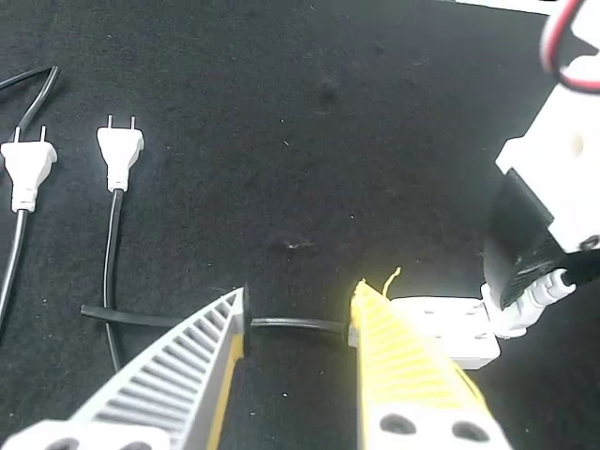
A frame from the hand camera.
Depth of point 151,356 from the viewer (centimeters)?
9.4 centimeters

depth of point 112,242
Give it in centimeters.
21.5 centimeters

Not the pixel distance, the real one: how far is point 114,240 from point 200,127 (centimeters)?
9.4 centimeters

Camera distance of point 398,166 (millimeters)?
281 millimeters

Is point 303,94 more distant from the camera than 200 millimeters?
yep

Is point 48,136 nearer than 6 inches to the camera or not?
nope

